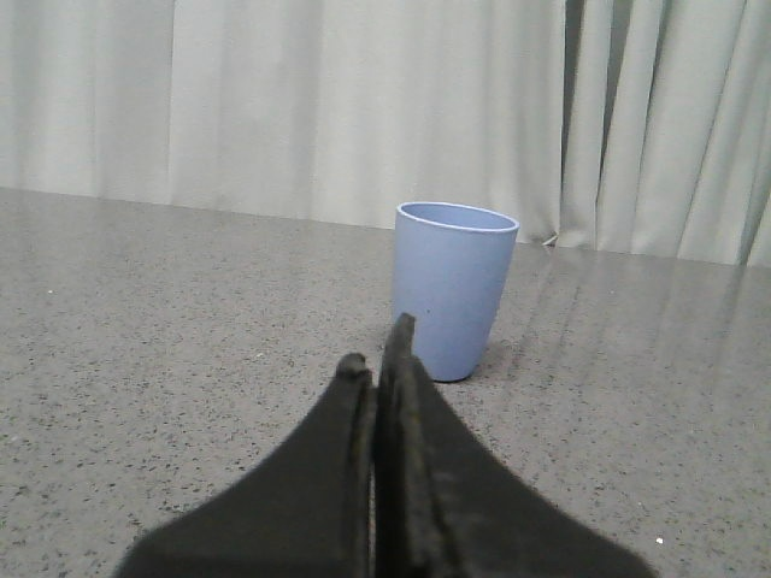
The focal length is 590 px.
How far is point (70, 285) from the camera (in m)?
0.469
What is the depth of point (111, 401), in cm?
31.6
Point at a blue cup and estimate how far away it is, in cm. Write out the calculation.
Location: (453, 290)
Endpoints: (393, 285), (500, 300)
Size in the image = sqrt((500 - 393)**2 + (300 - 285)**2) = 108 px
True size ~ 6.8 cm
Depth = focal length * true size / size in the image = 590 * 6.8 / 108 = 37.1 cm
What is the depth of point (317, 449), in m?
0.081
